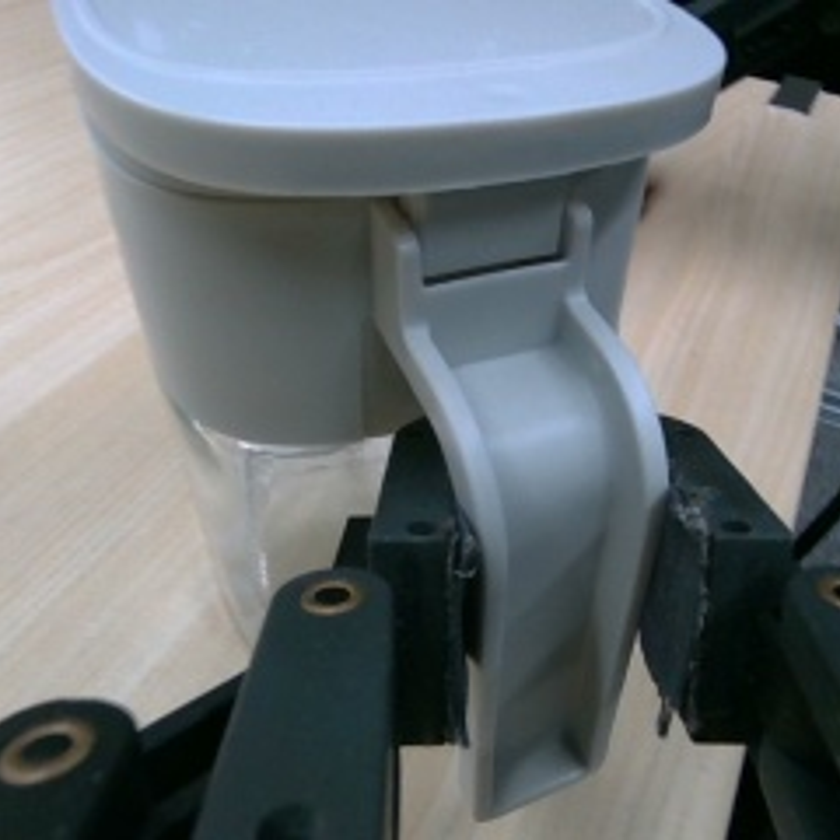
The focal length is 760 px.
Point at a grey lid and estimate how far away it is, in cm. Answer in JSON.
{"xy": [278, 96], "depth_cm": 6.3}
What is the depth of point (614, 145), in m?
0.07
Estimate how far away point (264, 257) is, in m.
0.07
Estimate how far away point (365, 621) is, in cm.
6.6
